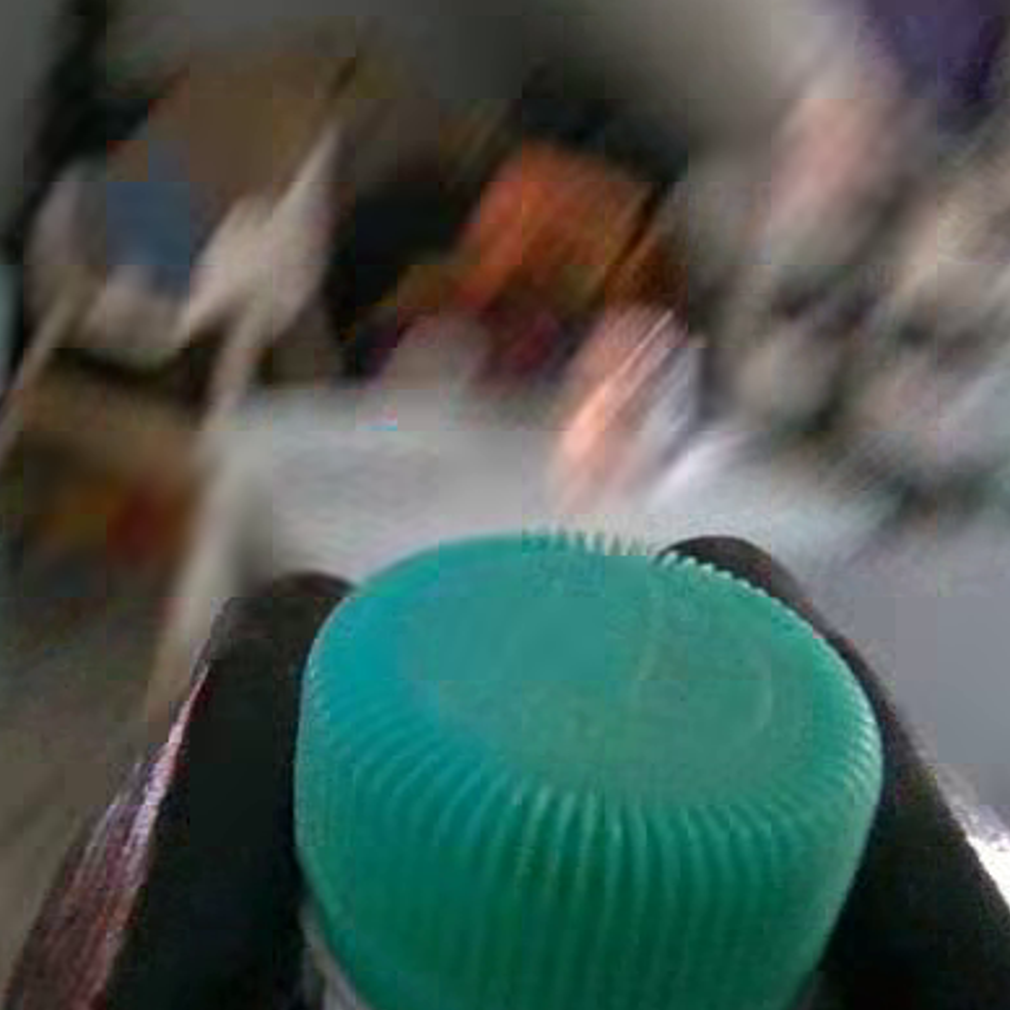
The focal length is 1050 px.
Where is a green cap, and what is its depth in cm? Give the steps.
Location: (590, 764)
Opposite edges: (297, 770), (853, 871)
Apparent span = sqrt((853 - 297)^2 + (871 - 770)^2) = 565 px
Physical span ≈ 3.2 cm
Distance from the camera = focal length * physical span / apparent span = 1050 * 3.2 / 565 = 5.9 cm
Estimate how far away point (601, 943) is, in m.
0.055
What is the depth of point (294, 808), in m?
0.062
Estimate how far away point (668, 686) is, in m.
0.062
